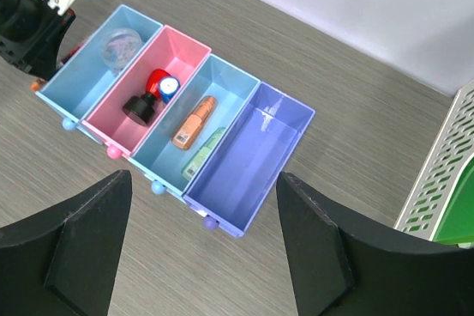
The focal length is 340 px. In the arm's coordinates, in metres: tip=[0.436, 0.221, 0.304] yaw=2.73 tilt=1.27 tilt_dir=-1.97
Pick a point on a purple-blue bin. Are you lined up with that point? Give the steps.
Purple-blue bin: pixel (227, 192)
Going straight down, the gripper lands at: (214, 241)
Gap right in the image ≈ 0.017 m
Gap up in the image ≈ 0.060 m
Image right, in the arm's axes = (cos(yaw), sin(yaw)) = (cos(2.73), sin(2.73)) = (-0.916, 0.400)
Image up, in the arm's axes = (-sin(yaw), cos(yaw)) = (-0.400, -0.916)
Move = gap right × image right + gap up × image up = 0.017 × (-0.916, 0.400) + 0.060 × (-0.400, -0.916) = (-0.040, -0.048) m
Target = tip + move = (0.436, 0.221) + (-0.040, -0.048) = (0.396, 0.173) m
Distance to move = √((-0.040)² + (-0.048)²) = 0.062 m
Lined up (within 0.02 m)? 0.062 ≥ 0.02, so no
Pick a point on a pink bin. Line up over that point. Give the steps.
Pink bin: pixel (174, 52)
Going straight down, the gripper lands at: (214, 241)
Gap right in the image ≈ -0.057 m
Gap up in the image ≈ 0.259 m
Image right, in the arm's axes = (cos(yaw), sin(yaw)) = (cos(2.73), sin(2.73)) = (-0.916, 0.400)
Image up, in the arm's axes = (-sin(yaw), cos(yaw)) = (-0.400, -0.916)
Move = gap right × image right + gap up × image up = -0.057 × (-0.916, 0.400) + 0.259 × (-0.400, -0.916) = (-0.051, -0.260) m
Target = tip + move = (0.436, 0.221) + (-0.051, -0.260) = (0.385, -0.039) m
Distance to move = √((-0.051)² + (-0.260)²) = 0.265 m
Lined up to begin with (within 0.02 m)? 0.265 ≥ 0.02, so no
